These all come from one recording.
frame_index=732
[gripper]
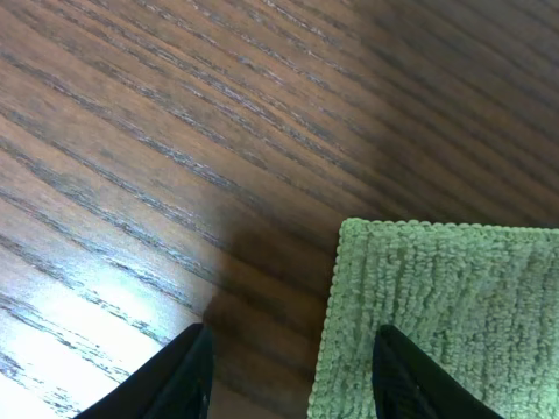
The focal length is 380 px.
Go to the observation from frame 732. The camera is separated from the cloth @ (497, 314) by 10.1 cm.
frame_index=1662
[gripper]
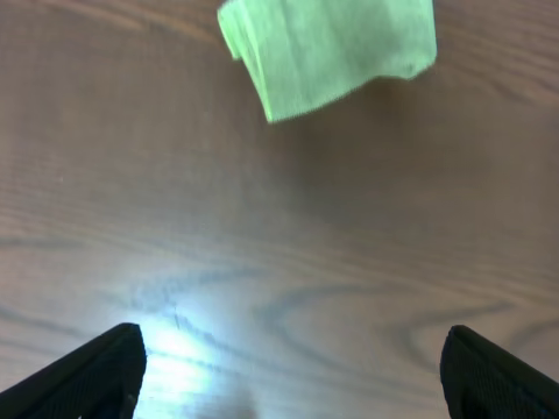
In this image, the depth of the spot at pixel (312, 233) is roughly 31.2 cm.
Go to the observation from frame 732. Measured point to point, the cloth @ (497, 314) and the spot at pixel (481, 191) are 3.4 cm apart.
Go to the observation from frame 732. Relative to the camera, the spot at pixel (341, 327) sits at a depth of 9.9 cm.
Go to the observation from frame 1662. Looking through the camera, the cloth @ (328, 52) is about 30.5 cm away.
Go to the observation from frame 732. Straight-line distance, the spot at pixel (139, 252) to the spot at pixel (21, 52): 5.7 cm.
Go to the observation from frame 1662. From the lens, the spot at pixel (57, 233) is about 29.9 cm away.
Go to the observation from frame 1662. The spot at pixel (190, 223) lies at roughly 30.6 cm from the camera.
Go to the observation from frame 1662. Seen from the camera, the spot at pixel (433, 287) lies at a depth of 31.6 cm.
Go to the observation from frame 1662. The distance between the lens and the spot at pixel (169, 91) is 30.9 cm.
